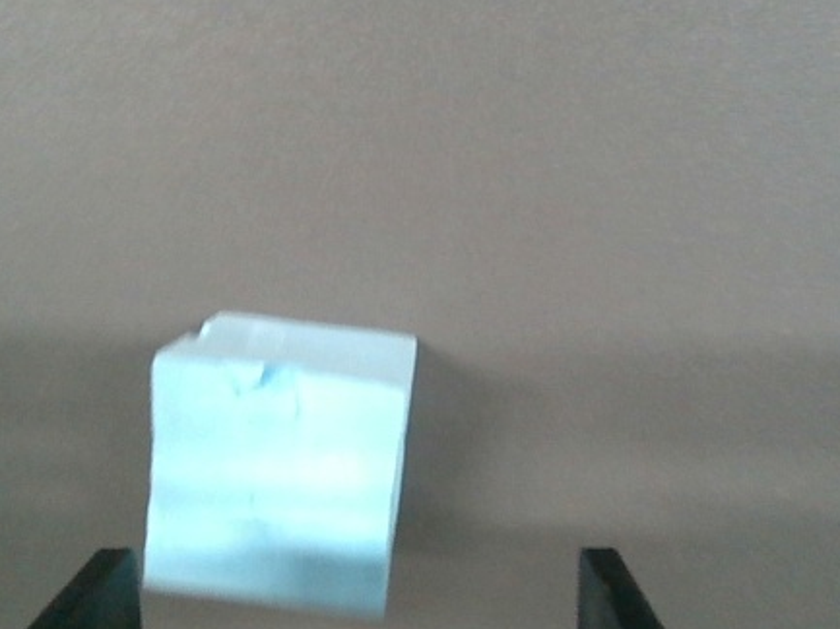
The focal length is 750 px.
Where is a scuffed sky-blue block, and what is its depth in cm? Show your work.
Position in the image: (278, 414)
Endpoints: (154, 447), (401, 476)
Span in pixels = sqrt((401 - 154)**2 + (476 - 447)**2) = 249 px
Real span ~ 6.0 cm
Distance = focal length * real span / span in pixels = 750 * 6.0 / 249 = 18.1 cm
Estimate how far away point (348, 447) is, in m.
0.179
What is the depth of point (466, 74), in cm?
21.6
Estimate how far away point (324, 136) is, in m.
0.220
